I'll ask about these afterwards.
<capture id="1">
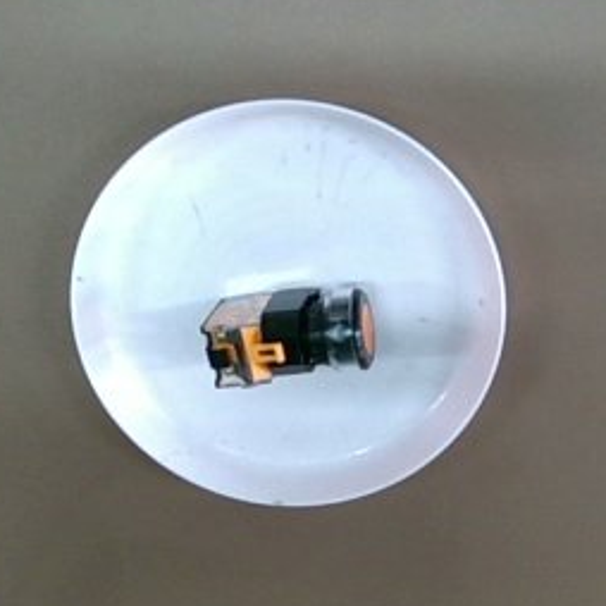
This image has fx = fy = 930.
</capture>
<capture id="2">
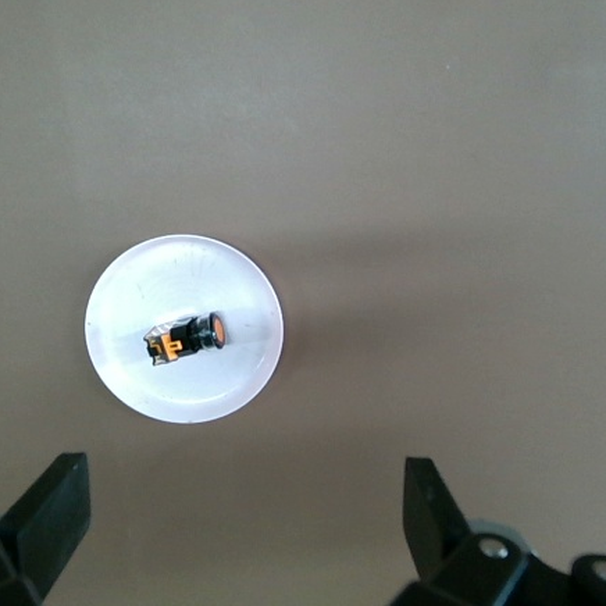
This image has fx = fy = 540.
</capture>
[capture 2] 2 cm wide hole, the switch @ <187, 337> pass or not nope
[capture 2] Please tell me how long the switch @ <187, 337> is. 7.2 cm
